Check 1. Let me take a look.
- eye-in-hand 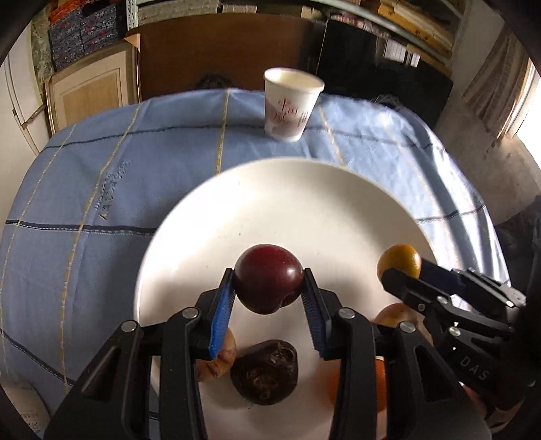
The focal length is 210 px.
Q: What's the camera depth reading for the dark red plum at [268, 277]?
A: 10.1 centimeters
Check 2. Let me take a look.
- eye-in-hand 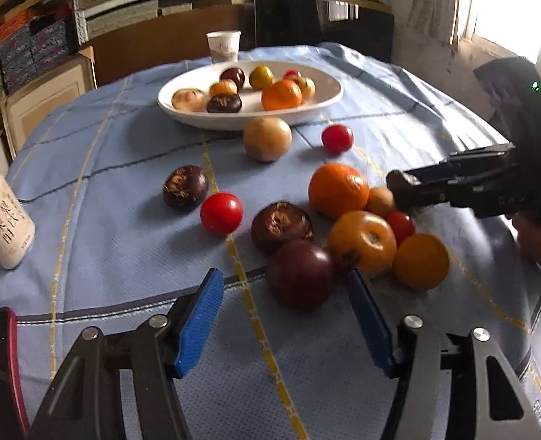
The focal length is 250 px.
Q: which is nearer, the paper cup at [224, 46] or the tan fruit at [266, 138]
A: the tan fruit
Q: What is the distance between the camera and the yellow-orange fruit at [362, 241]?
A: 13.3 centimeters
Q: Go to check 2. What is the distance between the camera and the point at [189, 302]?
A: 8.8 centimeters
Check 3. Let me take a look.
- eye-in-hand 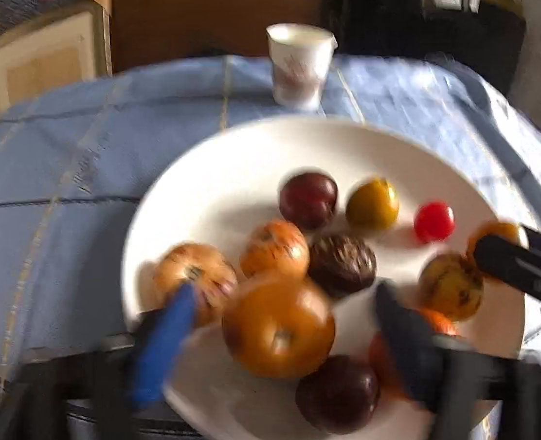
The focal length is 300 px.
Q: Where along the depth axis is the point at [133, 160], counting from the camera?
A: 25.6 centimeters
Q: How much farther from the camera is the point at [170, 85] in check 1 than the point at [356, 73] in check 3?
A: 40.4 centimeters
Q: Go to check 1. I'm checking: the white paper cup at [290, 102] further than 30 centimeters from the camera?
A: no
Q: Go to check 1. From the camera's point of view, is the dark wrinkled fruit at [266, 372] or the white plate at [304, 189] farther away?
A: the white plate
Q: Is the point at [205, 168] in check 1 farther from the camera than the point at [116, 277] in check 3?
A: yes
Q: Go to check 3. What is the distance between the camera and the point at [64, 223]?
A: 20.5 centimeters
